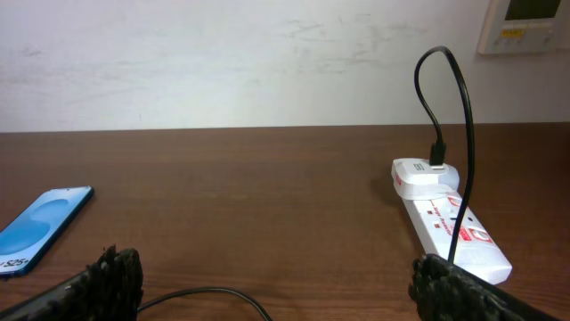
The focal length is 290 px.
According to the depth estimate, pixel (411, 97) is 584 mm from the camera.
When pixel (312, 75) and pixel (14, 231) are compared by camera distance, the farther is pixel (312, 75).
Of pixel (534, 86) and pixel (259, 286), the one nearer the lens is pixel (259, 286).
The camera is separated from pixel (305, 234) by 344 mm.
